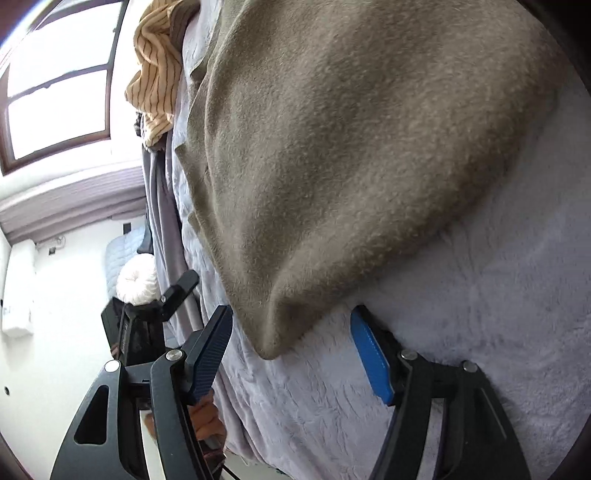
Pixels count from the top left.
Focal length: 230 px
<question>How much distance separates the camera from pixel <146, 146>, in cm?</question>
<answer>45.8 cm from the camera.</answer>
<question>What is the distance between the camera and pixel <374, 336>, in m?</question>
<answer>Maybe 0.085 m.</answer>
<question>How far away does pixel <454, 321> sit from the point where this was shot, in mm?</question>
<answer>It's 63 mm away.</answer>
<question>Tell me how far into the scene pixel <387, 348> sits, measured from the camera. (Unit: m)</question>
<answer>The depth is 0.078 m.</answer>
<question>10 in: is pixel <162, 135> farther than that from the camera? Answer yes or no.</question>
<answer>Yes.</answer>
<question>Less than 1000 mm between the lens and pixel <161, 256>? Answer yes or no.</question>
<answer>Yes.</answer>
